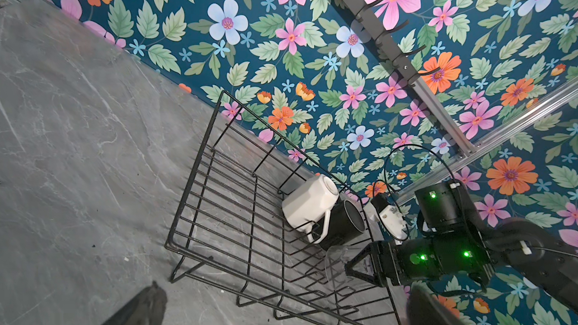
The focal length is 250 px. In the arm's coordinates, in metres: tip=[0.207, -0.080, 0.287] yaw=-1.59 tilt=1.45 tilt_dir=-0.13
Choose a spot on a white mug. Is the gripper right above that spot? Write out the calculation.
White mug: at (307, 205)
Going straight down, the gripper lands: below the picture
Error right in the picture ~ 0.228 m
Error up in the picture ~ 0.321 m
Picture right, in the arm's axes = (cos(yaw), sin(yaw)) = (cos(-1.59), sin(-1.59)) = (-0.019, -1.000)
Picture up, in the arm's axes = (-sin(yaw), cos(yaw)) = (1.000, -0.019)
Move = error right * picture right + error up * picture up = 0.228 * (-0.019, -1.000) + 0.321 * (1.000, -0.019) = (0.317, -0.234) m
New position = tip + move = (0.207, -0.080) + (0.317, -0.234) = (0.524, -0.314) m
Distance to move = sqrt(0.317**2 + (-0.234)**2) = 0.394 m
Lined up (within 0.02 m)? 0.394 >= 0.02, so no
